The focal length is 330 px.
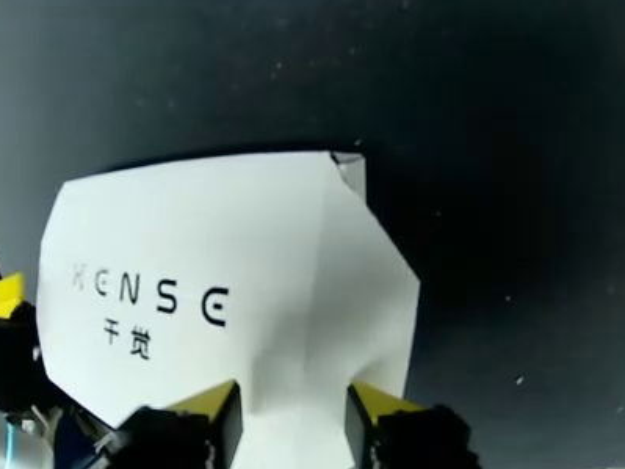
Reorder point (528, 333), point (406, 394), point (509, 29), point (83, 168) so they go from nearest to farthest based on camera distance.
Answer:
point (509, 29) → point (528, 333) → point (406, 394) → point (83, 168)

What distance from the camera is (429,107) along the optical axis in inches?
5.12

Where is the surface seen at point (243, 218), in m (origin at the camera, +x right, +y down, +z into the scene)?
(-0.027, -0.006, 0.129)

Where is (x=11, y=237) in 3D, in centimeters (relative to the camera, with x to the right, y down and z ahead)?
(-45.9, -0.6, 34.6)

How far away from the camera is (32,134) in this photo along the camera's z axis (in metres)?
0.249

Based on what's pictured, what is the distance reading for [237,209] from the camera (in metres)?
0.131

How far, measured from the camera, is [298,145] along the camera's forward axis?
0.517 ft

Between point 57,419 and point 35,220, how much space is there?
2.671 m

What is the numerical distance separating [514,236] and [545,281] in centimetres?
3.0

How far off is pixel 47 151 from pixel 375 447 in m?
0.357

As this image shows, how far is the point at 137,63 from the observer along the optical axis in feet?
0.574

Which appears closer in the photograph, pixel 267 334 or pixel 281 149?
pixel 267 334

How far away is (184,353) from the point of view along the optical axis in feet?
0.427

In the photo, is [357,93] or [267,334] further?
[357,93]

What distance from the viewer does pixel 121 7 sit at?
0.165 metres

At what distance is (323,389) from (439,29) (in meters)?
0.155

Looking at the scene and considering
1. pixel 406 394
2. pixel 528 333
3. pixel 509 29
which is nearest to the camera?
pixel 509 29

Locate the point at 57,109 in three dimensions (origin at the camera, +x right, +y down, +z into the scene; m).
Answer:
(-0.232, -0.123, 0.219)

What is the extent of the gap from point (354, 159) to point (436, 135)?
38 millimetres

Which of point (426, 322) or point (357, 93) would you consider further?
point (426, 322)

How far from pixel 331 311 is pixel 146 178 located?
4.70 inches

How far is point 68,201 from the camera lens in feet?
0.617

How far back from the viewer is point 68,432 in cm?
172.1
